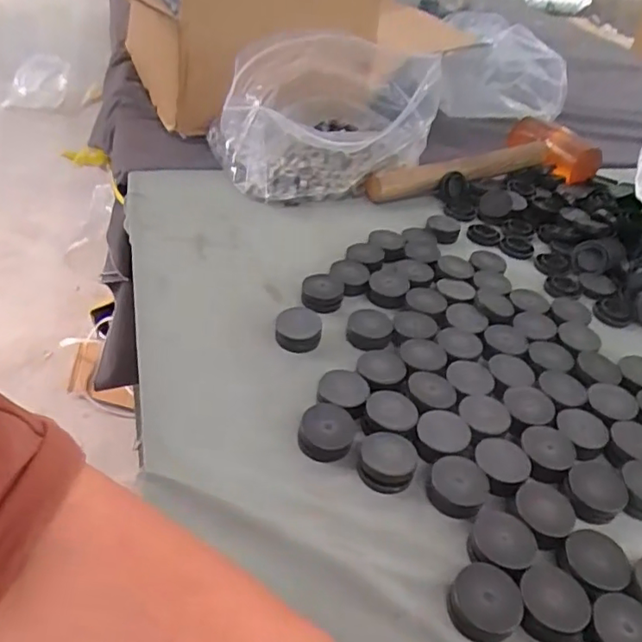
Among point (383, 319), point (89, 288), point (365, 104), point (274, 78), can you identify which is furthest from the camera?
point (89, 288)

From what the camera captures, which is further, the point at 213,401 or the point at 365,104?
the point at 365,104

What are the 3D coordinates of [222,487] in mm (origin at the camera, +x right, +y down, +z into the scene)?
(-55, 93, 325)

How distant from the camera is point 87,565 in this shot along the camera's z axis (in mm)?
187

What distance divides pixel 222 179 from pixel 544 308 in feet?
1.141

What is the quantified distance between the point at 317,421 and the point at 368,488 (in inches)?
1.93

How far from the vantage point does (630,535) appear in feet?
1.109

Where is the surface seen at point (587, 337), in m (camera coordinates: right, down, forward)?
(0.208, 0.013, 0.453)

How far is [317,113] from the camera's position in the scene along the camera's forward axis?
0.686 meters

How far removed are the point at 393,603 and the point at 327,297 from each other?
0.237m

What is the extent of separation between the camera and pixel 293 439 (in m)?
0.356

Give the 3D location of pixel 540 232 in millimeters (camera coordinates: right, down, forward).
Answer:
(226, -91, 596)

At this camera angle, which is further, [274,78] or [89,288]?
[89,288]

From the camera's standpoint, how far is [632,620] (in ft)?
0.921

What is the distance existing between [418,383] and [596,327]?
18.9cm

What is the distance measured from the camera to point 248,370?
402mm

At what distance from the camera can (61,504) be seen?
192mm

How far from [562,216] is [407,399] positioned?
1.142 ft

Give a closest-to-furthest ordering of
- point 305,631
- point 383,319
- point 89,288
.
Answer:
1. point 305,631
2. point 383,319
3. point 89,288

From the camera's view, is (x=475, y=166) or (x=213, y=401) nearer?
(x=213, y=401)

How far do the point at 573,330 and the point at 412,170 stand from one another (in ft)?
0.856

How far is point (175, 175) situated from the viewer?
617 mm

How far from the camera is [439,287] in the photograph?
1.588ft
